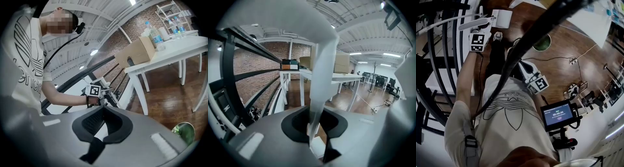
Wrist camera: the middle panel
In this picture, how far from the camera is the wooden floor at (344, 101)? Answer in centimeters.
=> About 119.3 cm.
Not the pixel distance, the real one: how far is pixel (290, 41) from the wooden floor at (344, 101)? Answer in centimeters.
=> About 357.8 cm.
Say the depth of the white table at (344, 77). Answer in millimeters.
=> About 270 mm.
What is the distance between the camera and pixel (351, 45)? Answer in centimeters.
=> About 248.8 cm.
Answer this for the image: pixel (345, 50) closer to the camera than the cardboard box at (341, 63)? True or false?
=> False.
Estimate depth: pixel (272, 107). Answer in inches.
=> About 23.9 in.
